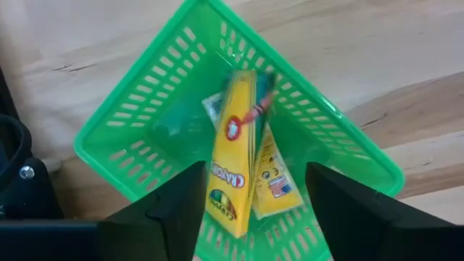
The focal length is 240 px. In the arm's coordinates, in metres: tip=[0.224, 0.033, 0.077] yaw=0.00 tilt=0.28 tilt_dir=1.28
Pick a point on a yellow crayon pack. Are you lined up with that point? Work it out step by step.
Yellow crayon pack: at (239, 134)
Where the gripper would land: (248, 163)
Error right in the picture: about -0.005 m
Error up in the picture: about 0.017 m
Picture right, in the arm's axes = (cos(yaw), sin(yaw)) = (cos(0.00), sin(0.00)) = (1.000, 0.000)
Picture up, in the arm's axes = (-sin(yaw), cos(yaw)) = (0.000, 1.000)
Move = error right * picture right + error up * picture up = -0.005 * (1.000, 0.000) + 0.017 * (0.000, 1.000) = (-0.005, 0.017) m
New position = tip + move = (0.224, 0.033) + (-0.005, 0.017) = (0.219, 0.050) m
Length of the move = sqrt((-0.005)^2 + 0.017^2) = 0.018 m
Lined up (within 0.02 m)? 0.018 < 0.02, so yes
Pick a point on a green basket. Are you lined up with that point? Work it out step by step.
Green basket: at (146, 136)
Where the gripper would land: (248, 163)
Error right in the picture: about -0.072 m
Error up in the picture: about 0.011 m
Picture right, in the arm's axes = (cos(yaw), sin(yaw)) = (cos(0.00), sin(0.00)) = (1.000, 0.000)
Picture up, in the arm's axes = (-sin(yaw), cos(yaw)) = (0.000, 1.000)
Move = error right * picture right + error up * picture up = -0.072 * (1.000, 0.000) + 0.011 * (0.000, 1.000) = (-0.072, 0.011) m
New position = tip + move = (0.224, 0.033) + (-0.072, 0.011) = (0.152, 0.044) m
Length of the move = sqrt((-0.072)^2 + 0.011^2) = 0.073 m
Lined up (within 0.02 m)? 0.073 >= 0.02, so no
